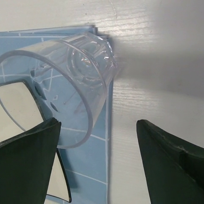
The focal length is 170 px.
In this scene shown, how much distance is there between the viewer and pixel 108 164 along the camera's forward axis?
25.2 cm

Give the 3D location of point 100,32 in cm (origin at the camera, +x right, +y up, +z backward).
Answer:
(-0.2, 7.4, -17.6)

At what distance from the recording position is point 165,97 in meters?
0.187

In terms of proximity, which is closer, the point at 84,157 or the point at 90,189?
the point at 84,157

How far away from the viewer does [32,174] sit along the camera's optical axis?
9.0 cm

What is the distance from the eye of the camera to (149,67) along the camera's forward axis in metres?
0.176

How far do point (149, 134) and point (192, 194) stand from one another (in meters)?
0.049

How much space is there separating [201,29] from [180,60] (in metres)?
0.032

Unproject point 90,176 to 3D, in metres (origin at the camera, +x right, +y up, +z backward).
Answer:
(-0.019, -0.122, -0.272)

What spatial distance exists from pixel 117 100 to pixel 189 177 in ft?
0.472

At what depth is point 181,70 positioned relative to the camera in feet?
0.558

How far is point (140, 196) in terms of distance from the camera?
0.880ft

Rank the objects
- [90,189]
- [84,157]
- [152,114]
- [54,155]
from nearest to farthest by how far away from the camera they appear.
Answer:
[54,155] → [152,114] → [84,157] → [90,189]

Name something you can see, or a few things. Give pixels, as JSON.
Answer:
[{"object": "cup", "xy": [63, 80]}]

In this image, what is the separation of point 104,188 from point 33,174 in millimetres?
219

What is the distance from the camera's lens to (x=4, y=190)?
67 millimetres

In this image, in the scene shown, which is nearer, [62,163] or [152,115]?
[152,115]

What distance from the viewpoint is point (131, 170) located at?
245mm
